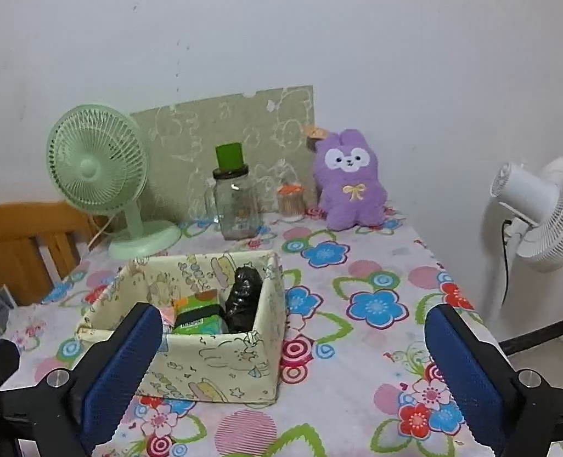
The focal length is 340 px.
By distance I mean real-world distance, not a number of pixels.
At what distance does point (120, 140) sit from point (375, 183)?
1.600 feet

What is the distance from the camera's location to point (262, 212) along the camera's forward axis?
0.790 meters

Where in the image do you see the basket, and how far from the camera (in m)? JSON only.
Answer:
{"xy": [213, 364], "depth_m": 0.278}

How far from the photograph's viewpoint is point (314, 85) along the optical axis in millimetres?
688

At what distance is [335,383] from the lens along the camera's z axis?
31.7 cm

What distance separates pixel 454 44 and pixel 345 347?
71.3cm

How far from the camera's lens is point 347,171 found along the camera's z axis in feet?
2.124

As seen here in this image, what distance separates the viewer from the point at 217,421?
0.287 meters

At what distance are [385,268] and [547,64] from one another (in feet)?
2.542

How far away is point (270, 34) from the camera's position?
2.108ft

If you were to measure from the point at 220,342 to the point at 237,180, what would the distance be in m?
0.416

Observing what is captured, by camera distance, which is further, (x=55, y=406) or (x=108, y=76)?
(x=108, y=76)

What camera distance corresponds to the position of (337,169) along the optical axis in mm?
654

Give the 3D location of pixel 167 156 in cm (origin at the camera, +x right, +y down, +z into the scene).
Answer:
(-27.1, -16.7, 75.2)

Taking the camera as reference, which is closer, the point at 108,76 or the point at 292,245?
the point at 292,245

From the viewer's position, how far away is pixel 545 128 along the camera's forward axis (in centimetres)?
70.0

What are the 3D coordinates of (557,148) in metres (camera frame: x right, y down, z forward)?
(0.805, -0.223, 0.720)

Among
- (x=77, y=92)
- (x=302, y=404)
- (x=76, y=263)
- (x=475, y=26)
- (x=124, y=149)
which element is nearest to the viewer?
(x=302, y=404)
